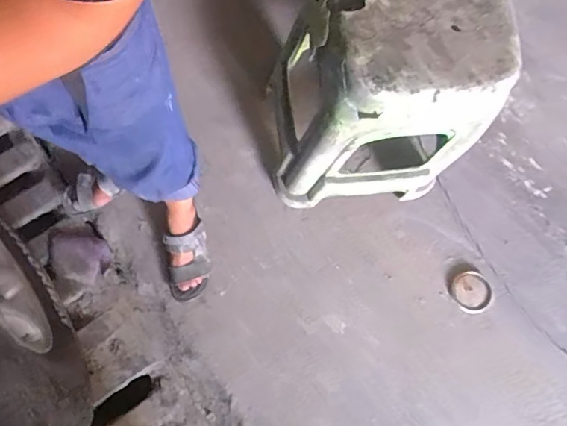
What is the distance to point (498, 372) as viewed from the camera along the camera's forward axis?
1.310 metres

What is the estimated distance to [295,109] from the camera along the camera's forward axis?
111.0 cm

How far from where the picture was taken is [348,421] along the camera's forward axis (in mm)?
1197

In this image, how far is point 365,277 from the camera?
50.13 inches

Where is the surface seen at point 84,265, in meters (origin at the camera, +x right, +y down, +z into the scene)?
(-0.523, 0.140, 1.186)

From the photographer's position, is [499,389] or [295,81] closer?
[295,81]

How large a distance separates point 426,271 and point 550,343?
0.350 m

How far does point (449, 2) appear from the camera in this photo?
0.861 m

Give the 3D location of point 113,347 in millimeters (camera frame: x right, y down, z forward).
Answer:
(-438, 345, 1172)

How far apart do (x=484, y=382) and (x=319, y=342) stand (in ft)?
1.388

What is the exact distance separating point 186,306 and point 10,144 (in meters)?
0.693

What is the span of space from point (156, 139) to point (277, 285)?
62.6 centimetres

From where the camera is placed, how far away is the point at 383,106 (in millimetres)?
830

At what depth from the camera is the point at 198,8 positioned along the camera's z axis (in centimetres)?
126.4

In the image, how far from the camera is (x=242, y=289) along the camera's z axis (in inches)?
47.85

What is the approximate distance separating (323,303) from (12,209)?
2.786 ft

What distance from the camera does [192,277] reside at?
114.3 centimetres

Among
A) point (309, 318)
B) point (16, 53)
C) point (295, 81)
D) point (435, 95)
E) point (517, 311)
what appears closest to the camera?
point (16, 53)

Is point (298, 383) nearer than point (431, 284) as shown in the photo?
Yes

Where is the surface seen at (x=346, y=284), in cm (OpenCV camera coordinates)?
(15.0, 18.1, 125.7)

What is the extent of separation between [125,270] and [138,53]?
0.792 meters

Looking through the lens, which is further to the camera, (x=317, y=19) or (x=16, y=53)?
(x=317, y=19)

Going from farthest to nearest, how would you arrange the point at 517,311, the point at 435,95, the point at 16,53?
1. the point at 517,311
2. the point at 435,95
3. the point at 16,53
